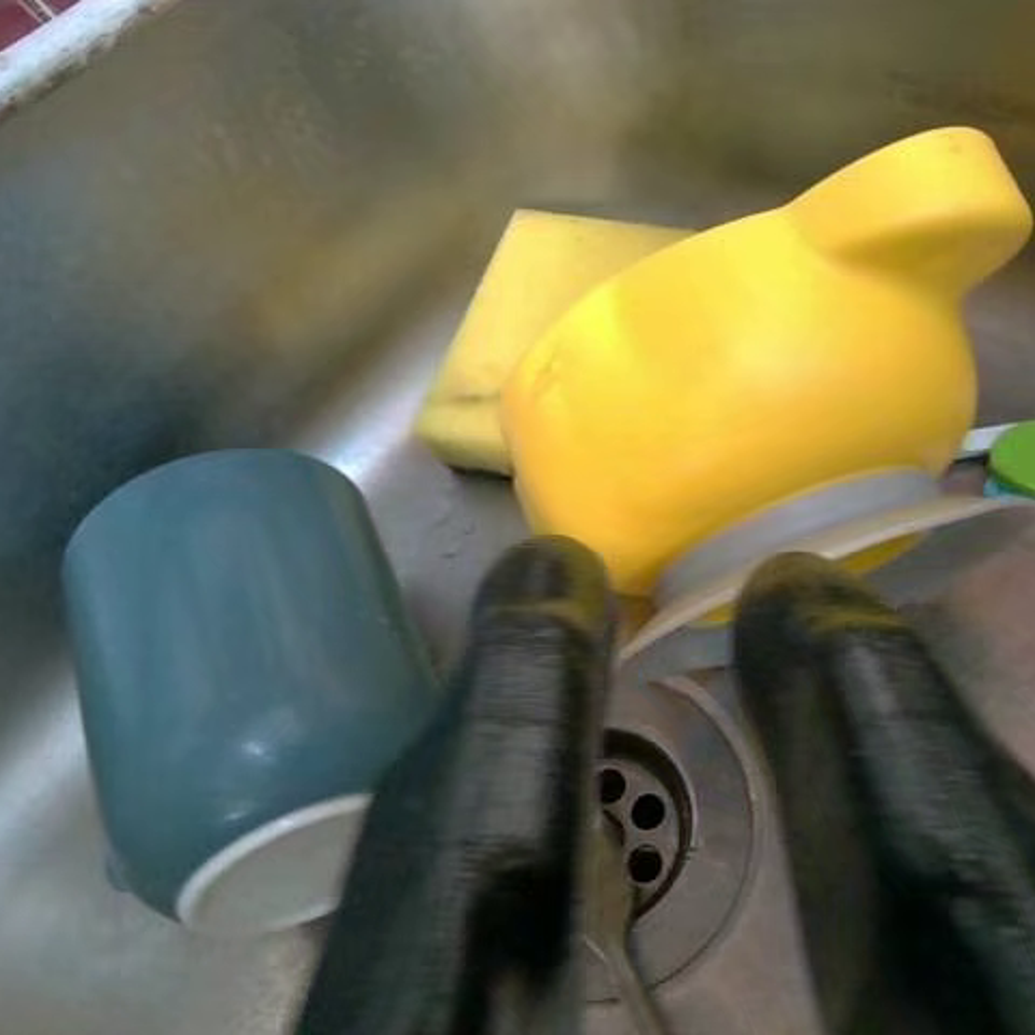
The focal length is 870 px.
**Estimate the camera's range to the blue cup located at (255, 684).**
7.0 in

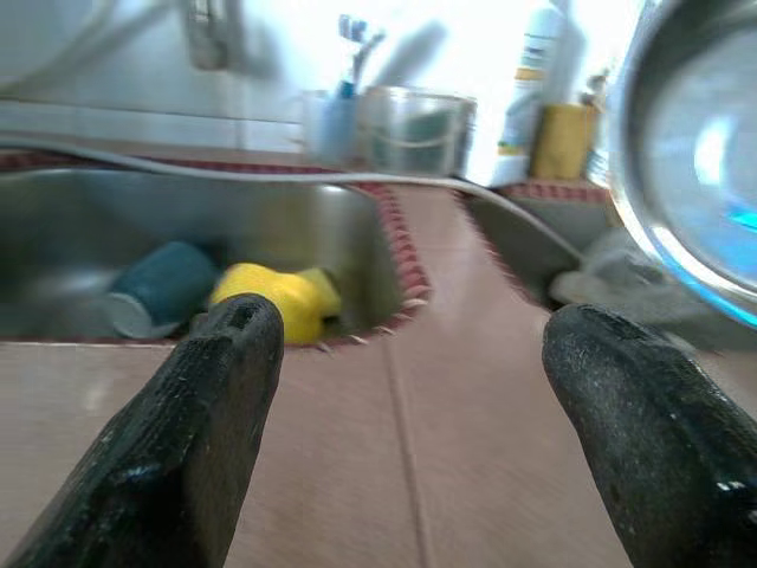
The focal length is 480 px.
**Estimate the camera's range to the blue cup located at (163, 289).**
18.7 in

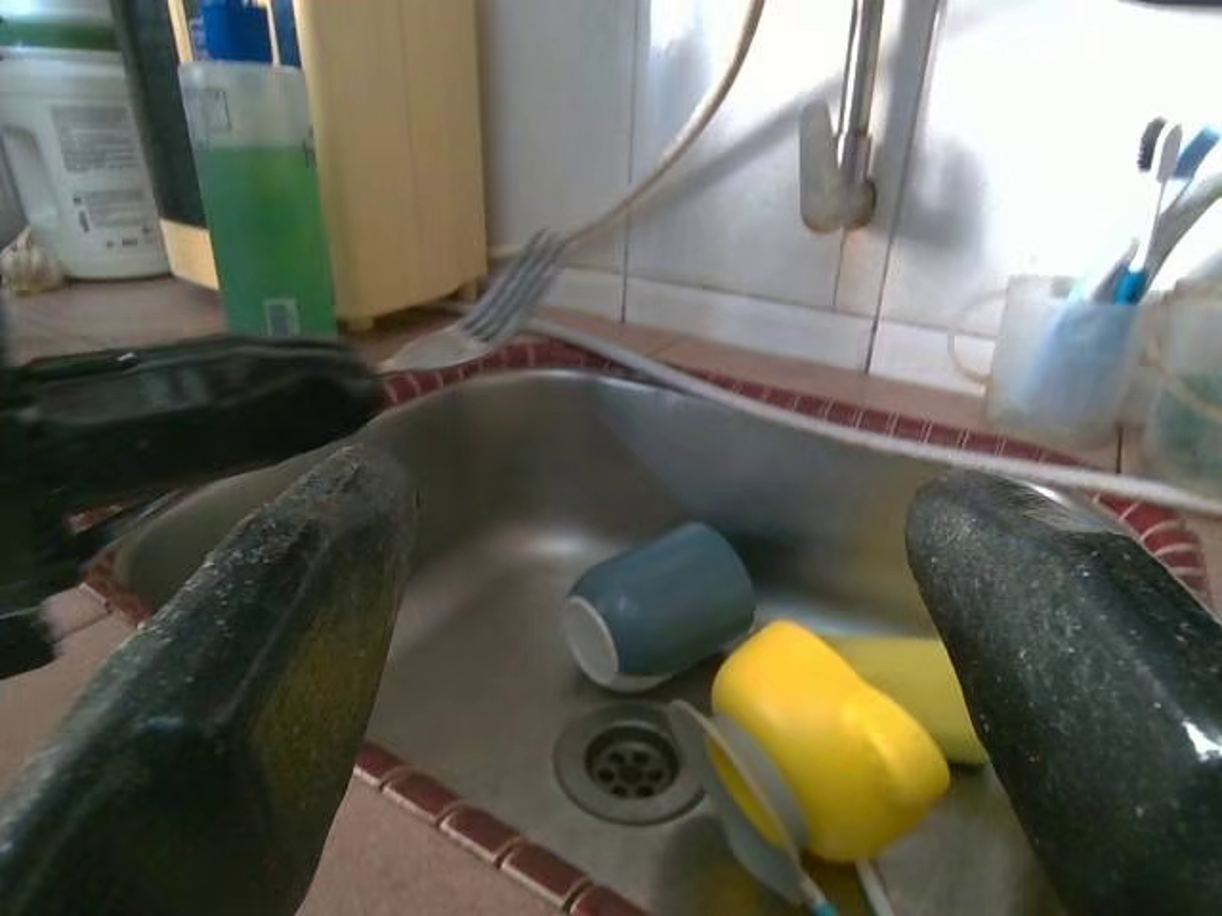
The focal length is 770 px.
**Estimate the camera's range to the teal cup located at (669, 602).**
17.0 in

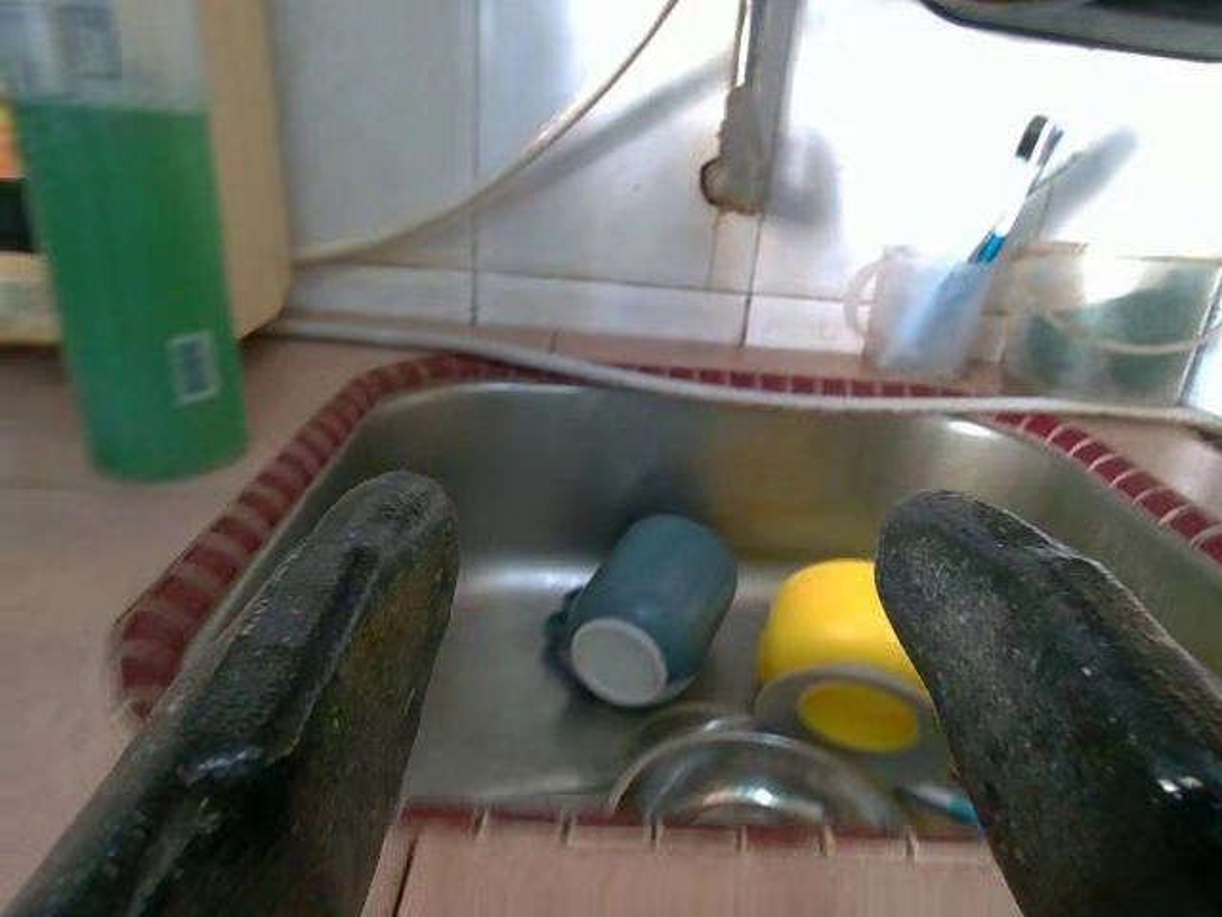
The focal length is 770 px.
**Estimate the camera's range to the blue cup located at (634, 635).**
15.6 in

